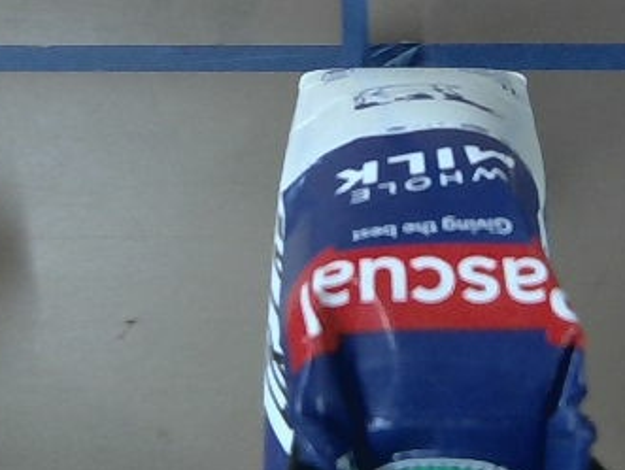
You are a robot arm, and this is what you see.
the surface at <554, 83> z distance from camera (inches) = 12.5
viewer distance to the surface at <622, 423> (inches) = 14.3
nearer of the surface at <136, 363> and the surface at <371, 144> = surface at <371, 144>
